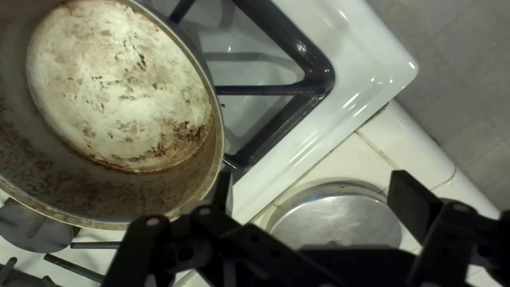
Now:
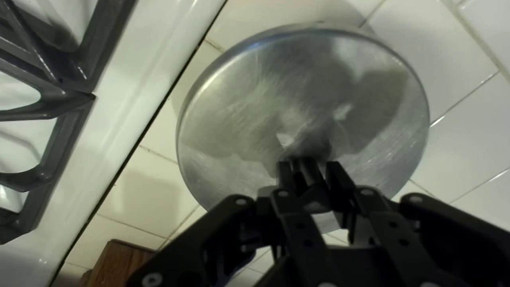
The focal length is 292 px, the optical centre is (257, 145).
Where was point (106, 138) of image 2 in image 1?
hidden
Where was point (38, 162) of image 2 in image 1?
hidden
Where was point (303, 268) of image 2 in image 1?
on the gripper
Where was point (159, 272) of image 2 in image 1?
on the gripper
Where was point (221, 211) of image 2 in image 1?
on the gripper
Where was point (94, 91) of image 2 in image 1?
hidden
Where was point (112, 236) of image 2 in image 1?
out of view
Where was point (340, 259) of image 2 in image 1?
on the gripper
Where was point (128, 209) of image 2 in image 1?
out of view
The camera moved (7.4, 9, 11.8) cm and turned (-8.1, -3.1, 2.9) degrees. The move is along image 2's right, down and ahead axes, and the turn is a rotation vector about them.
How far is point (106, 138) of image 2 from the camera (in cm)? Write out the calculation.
In image 1: hidden, so can't triangulate
Depth by eye ~ 25.9 cm
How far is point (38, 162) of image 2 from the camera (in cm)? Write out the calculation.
In image 1: hidden, so can't triangulate
Depth by eye ~ 28.0 cm
